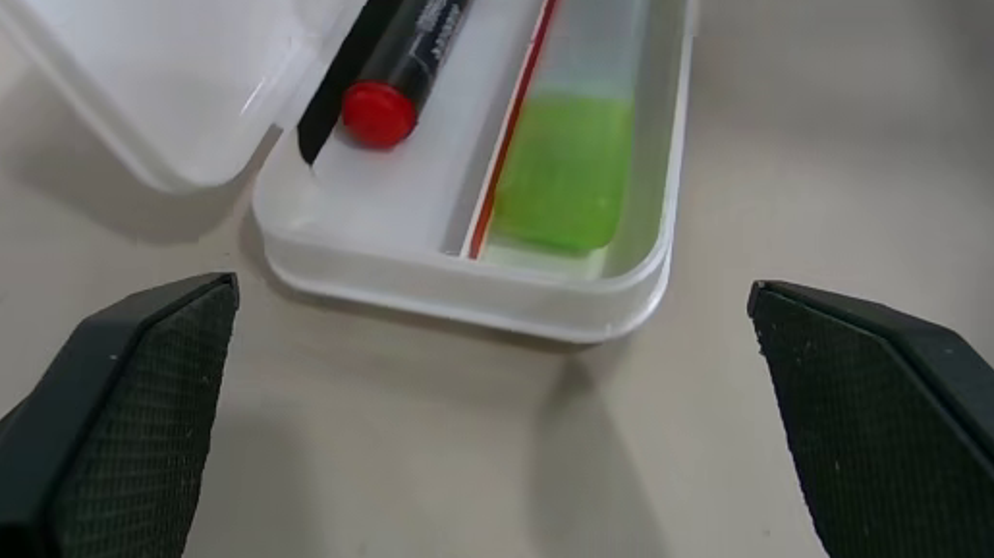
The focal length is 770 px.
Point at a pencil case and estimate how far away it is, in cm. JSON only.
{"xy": [645, 99], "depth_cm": 18.1}
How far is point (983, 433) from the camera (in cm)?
6.2
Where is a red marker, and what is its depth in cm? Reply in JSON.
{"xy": [433, 8], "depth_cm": 19.5}
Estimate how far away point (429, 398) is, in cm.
15.0
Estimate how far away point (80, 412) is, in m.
0.06
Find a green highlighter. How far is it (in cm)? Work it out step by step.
Location: (576, 128)
Opposite edges: (531, 82), (634, 105)
Size in the image = √((634 − 531)² + (105 − 82)²) = 106 px
Physical size ≈ 2.5 cm
Distance = focal length × physical size / size in the image = 770 × 2.5 / 106 = 18.2 cm
